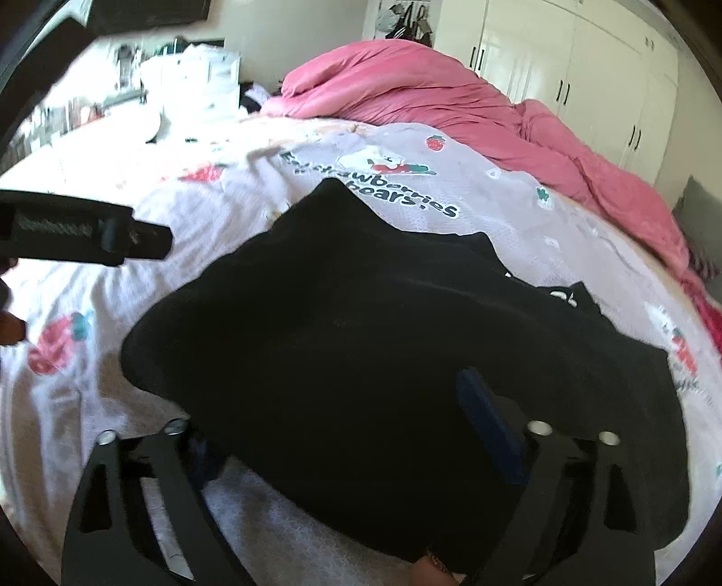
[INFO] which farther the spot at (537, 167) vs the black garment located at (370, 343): spot at (537, 167)
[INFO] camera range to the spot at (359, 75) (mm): 622
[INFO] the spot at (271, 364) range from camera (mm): 117
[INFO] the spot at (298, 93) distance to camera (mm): 684
